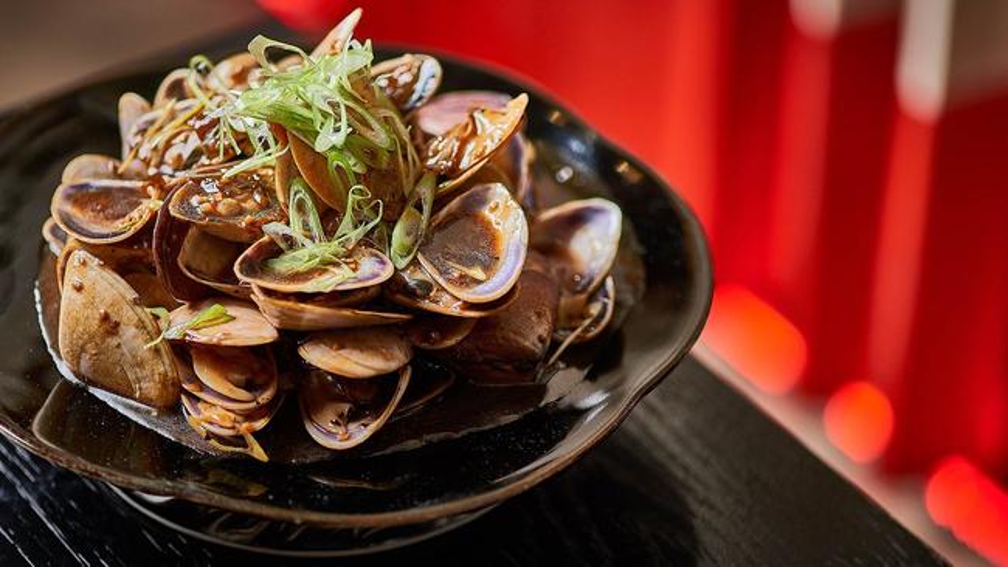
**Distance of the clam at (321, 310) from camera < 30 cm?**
no

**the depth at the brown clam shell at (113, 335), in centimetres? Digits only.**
62.4

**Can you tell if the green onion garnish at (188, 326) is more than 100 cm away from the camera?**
no

